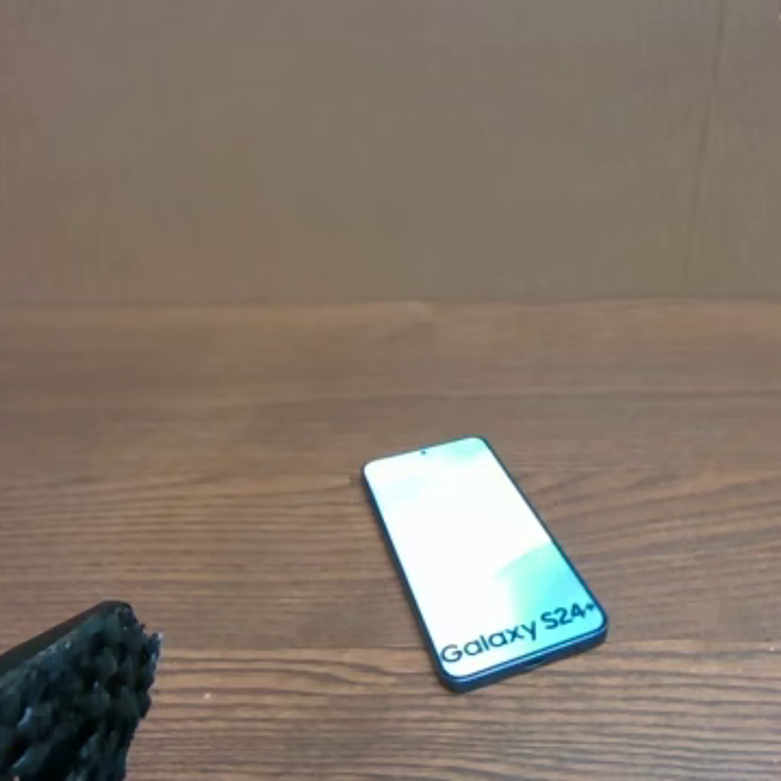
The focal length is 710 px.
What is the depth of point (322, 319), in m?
0.594
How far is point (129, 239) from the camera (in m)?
0.603
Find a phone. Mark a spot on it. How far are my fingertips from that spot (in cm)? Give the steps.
Where the fingertips would meet: pixel (483, 641), depth ≈ 9.5 cm
Phone: pixel (510, 610), depth ≈ 30.5 cm
Ahead = object depth - fingertip depth = 30.5 - 9.5 = 21.0 cm
Right of the fingertips ≈ 1.0 cm
Down from the fingertips ≈ 6.1 cm
Distance = √(ahead² + right² + down²) = √(21.0² + 1.0² + 6.1²) = 21.9 cm
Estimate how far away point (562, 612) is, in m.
0.304
